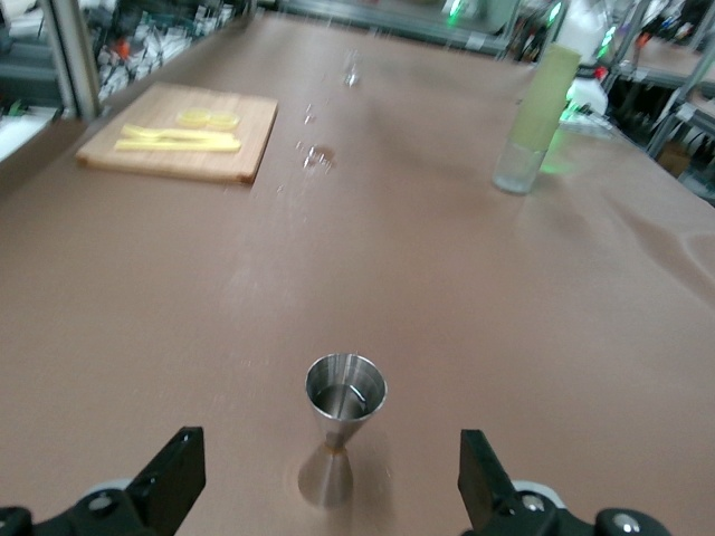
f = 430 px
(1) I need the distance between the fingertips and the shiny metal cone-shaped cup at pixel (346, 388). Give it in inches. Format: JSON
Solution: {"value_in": 6}
